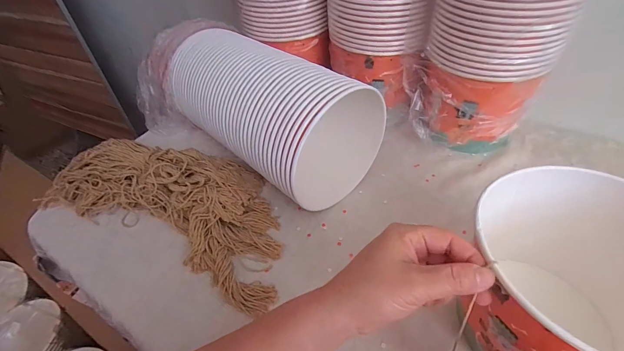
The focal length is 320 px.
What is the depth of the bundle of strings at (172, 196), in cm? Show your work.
Edges: (55, 177), (278, 294)
Real size ≈ 34.1 cm
Size in the image = √((278 - 55)² + (294 - 177)²) = 252 px
Depth = focal length × real size / size in the image = 320 × 34.1 / 252 = 43.3 cm
